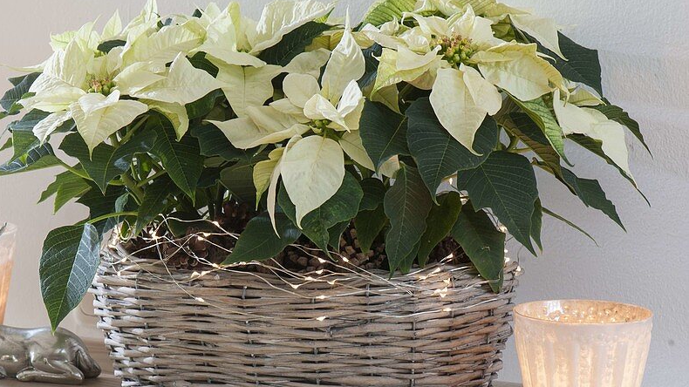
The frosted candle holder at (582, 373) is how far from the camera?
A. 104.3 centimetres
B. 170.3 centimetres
A. 104.3 centimetres
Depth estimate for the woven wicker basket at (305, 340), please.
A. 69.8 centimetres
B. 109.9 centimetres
B. 109.9 centimetres
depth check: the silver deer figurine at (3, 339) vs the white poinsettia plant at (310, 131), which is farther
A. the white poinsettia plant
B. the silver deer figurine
B. the silver deer figurine
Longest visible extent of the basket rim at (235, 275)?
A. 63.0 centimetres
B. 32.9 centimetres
B. 32.9 centimetres
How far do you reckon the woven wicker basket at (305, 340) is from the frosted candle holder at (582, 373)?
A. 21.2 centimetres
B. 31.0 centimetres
A. 21.2 centimetres
